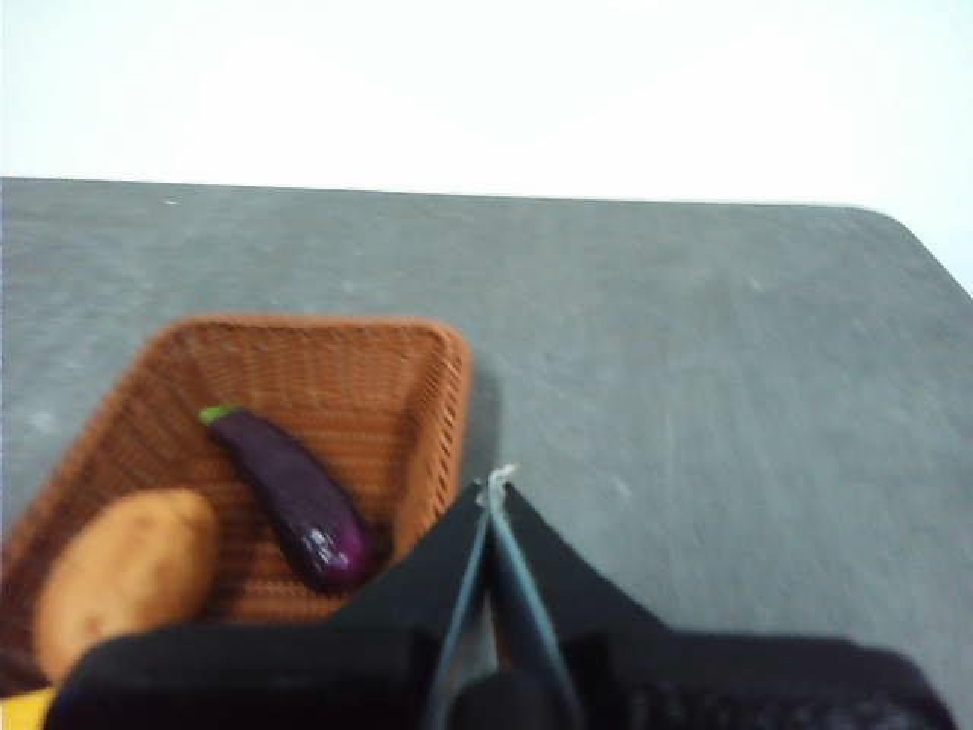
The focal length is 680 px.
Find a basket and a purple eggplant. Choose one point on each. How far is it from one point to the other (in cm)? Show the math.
Basket: at (303, 326), depth ≈ 42.9 cm
Purple eggplant: at (289, 495), depth ≈ 34.1 cm
Difference across the image ≈ 9.1 cm
Depth difference = 42.9 − 34.1 = 8.8 cm
Straight-line distance = √(difference across the image² + depth difference²) = √(9.1² + 8.8²) = 12.7 cm
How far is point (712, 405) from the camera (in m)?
0.48
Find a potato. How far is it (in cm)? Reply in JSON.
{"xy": [131, 575], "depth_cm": 28.2}
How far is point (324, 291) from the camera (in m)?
0.57
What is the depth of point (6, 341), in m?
0.50
